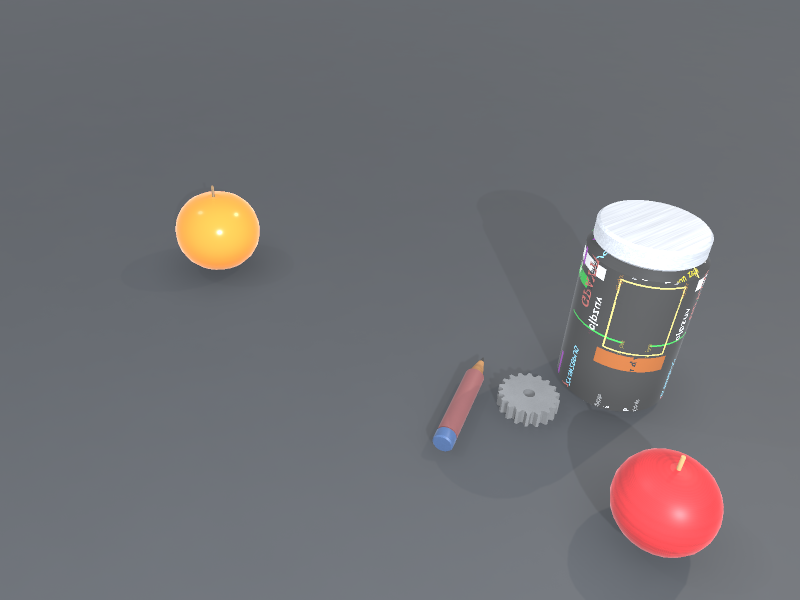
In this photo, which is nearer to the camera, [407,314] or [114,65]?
[407,314]

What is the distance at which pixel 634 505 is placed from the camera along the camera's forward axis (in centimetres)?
36.4

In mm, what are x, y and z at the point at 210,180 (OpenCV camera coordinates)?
(-227, -143, 780)

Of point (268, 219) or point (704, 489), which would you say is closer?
point (704, 489)

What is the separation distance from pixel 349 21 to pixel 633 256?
1276 millimetres

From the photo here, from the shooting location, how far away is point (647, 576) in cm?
37.3

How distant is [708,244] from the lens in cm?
41.2

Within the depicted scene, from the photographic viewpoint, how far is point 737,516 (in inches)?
16.13

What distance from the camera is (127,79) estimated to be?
108.5 centimetres

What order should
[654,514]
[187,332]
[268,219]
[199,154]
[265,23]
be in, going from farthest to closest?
[265,23], [199,154], [268,219], [187,332], [654,514]

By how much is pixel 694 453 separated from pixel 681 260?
0.143 m

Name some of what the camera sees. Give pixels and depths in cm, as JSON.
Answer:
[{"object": "gear", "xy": [528, 399], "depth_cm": 47.2}]

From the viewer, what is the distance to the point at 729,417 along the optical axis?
482 mm

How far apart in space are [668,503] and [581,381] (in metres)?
0.134

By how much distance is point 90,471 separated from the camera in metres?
0.419

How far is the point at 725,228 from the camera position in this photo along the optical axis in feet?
2.390

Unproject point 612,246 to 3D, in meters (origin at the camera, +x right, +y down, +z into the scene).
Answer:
(0.137, -0.034, 0.419)

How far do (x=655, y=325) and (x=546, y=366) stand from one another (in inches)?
4.41
